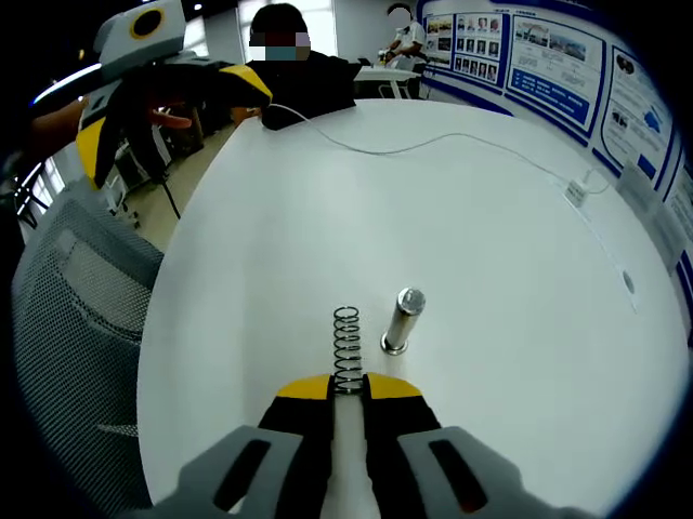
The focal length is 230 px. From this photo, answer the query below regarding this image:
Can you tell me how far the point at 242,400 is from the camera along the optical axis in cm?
11.2

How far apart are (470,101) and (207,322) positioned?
11.555 feet

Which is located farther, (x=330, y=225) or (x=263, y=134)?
(x=263, y=134)

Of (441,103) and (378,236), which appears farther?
(441,103)

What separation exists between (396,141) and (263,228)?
24.7cm

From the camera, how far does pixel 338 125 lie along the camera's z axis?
364 millimetres

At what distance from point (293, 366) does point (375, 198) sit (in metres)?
0.169

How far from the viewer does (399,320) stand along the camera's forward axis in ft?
0.306

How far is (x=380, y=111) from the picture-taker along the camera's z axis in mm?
423

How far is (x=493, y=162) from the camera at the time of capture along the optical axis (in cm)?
27.9

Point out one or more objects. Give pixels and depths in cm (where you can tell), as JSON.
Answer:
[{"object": "mesh chair", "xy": [76, 325]}, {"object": "pin", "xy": [403, 318], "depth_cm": 8.9}, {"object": "spring", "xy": [347, 341], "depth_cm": 13.6}]

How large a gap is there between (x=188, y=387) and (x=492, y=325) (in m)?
0.218

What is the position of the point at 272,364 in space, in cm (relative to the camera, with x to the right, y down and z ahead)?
(-4.9, 6.1, 12.7)

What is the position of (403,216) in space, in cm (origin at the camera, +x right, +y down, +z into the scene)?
(4.9, -4.6, 20.2)

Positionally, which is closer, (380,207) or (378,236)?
(378,236)

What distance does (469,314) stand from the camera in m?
0.141

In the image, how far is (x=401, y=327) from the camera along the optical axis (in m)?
0.097

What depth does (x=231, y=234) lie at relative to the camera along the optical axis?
201mm
